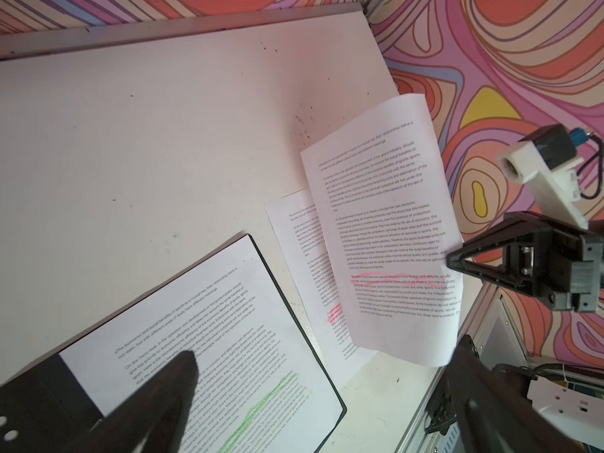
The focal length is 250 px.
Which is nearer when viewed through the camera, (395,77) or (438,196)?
(438,196)

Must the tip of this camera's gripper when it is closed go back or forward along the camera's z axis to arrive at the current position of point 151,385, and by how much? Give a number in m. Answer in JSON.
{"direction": "back", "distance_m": 0.017}

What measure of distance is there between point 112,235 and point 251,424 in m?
0.273

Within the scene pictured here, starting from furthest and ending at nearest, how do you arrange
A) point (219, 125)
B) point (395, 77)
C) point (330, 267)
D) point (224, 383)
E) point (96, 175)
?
point (395, 77)
point (330, 267)
point (219, 125)
point (224, 383)
point (96, 175)

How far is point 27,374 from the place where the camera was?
0.248m

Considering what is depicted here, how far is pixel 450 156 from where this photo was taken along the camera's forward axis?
626mm

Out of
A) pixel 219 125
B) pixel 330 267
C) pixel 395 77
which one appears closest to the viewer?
pixel 219 125

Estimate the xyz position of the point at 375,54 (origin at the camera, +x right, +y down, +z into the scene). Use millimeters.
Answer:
(168, -363, 557)

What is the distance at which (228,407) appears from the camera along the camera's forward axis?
0.322 metres

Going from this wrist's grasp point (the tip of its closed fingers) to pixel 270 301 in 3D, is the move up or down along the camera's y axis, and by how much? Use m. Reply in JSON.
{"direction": "down", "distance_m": 0.050}

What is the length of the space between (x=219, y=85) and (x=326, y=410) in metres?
0.478

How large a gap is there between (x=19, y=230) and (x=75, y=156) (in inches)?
3.26

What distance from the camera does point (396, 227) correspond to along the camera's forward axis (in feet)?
0.972

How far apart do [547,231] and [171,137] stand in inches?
16.67

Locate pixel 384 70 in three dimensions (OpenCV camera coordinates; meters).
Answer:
(0.191, -0.336, 0.565)

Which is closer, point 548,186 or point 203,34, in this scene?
point 548,186

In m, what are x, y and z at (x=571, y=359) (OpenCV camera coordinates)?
(0.719, 0.332, 0.631)

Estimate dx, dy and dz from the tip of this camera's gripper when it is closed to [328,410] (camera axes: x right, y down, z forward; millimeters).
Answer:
(37, 211, 291)

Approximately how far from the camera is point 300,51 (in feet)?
1.489

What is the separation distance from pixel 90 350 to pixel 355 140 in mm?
354

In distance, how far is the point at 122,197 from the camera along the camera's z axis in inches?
11.90

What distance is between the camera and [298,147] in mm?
426

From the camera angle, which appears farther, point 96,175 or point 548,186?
point 96,175

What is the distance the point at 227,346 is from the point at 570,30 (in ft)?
2.293

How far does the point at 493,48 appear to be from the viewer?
0.466m

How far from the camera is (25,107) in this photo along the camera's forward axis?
0.896 feet

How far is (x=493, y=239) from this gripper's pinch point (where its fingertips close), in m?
0.243
